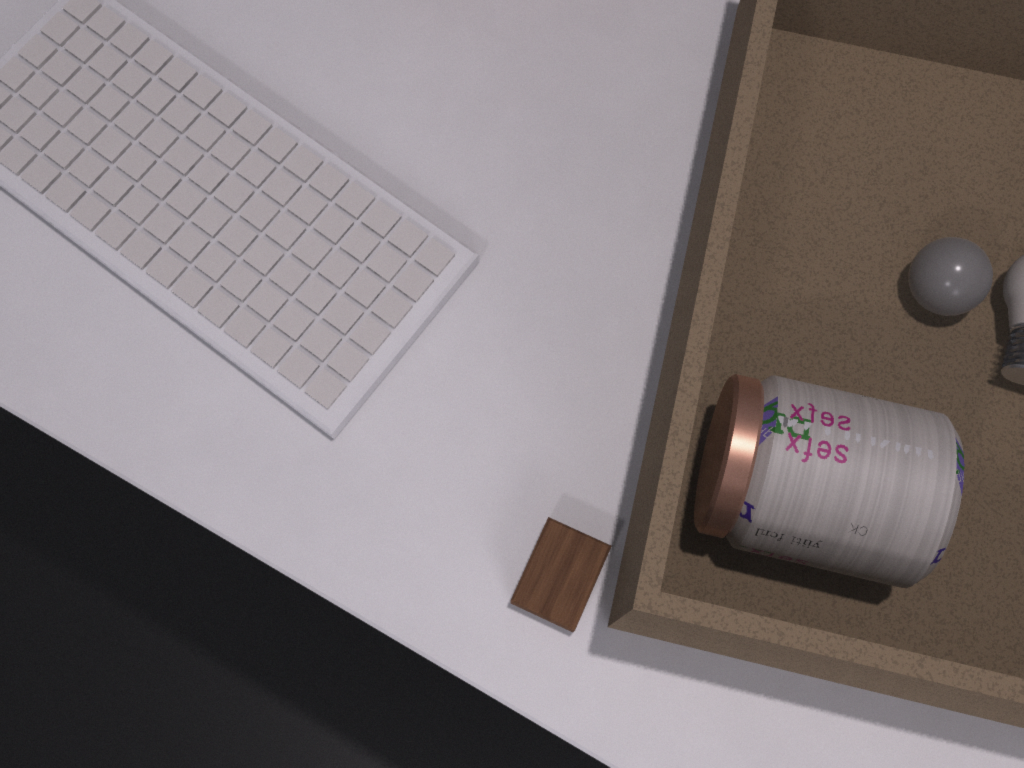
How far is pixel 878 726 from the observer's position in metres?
0.559

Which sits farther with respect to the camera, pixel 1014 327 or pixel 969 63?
pixel 969 63

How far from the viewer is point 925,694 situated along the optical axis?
0.511m

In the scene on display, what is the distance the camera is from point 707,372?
60.7 cm

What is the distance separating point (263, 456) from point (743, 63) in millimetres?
320

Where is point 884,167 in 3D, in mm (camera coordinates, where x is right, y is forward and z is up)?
(217, 642, 126)

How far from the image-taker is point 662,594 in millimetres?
459

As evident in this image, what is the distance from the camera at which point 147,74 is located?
0.644m

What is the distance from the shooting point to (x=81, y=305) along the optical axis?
0.620 m

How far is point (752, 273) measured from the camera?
624mm

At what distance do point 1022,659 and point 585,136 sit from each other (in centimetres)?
37.1

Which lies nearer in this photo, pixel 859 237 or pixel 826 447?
pixel 826 447

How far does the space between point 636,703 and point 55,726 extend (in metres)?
1.138

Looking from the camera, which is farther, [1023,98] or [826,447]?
[1023,98]

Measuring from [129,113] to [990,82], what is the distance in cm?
50.7

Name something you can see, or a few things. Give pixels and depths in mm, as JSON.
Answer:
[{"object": "jar", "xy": [830, 479], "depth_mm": 503}, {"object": "keyboard", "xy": [219, 207], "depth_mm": 618}]

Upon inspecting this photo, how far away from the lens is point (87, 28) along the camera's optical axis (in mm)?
653

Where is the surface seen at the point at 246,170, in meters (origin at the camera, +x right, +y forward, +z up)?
(-0.151, 0.624, 0.121)
